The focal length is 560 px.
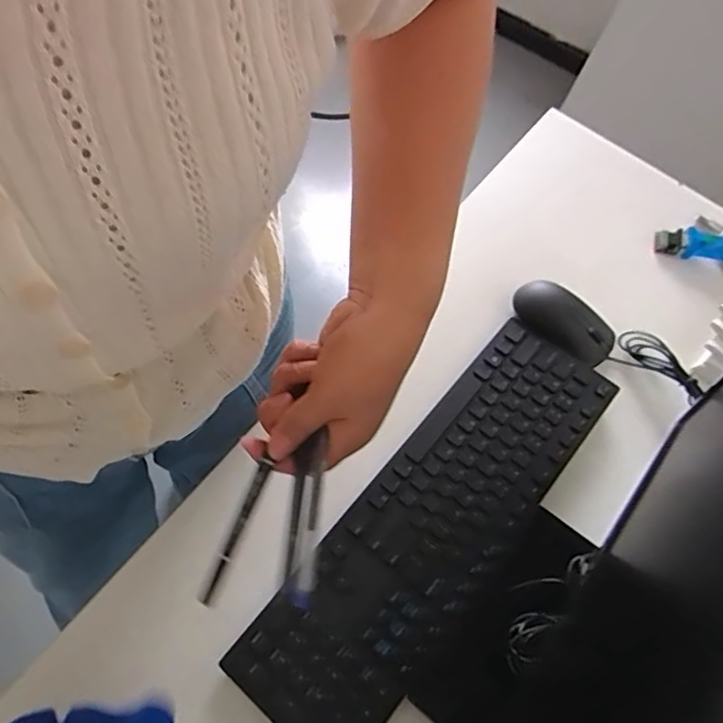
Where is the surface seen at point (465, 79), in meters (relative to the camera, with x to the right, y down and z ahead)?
(0.057, -0.160, 0.336)

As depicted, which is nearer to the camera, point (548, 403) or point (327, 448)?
point (327, 448)

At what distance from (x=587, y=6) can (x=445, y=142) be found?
1494 mm

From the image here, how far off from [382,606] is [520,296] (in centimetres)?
36.0

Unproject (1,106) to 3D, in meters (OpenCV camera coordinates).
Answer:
(-0.106, -0.075, 0.154)

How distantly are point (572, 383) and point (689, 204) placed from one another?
33.7cm

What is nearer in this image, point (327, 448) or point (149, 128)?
point (149, 128)

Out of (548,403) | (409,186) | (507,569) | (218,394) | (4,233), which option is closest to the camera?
(4,233)

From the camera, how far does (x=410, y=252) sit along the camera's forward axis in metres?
0.333

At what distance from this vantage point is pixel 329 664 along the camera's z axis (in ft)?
1.444

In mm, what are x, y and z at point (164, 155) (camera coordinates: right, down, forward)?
(-71, -73, 194)

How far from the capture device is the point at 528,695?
1.449 ft

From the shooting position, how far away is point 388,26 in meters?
0.277

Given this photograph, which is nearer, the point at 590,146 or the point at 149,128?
the point at 149,128

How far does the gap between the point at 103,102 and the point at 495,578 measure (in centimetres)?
45.7

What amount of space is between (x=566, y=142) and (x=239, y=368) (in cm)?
58.3

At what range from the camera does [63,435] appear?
341 millimetres

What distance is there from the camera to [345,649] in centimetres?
44.8

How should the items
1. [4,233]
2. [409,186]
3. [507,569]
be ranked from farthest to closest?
[507,569] > [409,186] > [4,233]

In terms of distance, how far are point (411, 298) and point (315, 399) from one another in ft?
0.269

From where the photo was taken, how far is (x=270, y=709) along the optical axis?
424 mm

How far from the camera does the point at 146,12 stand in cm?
16.7

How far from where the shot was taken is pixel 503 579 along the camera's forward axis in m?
0.487
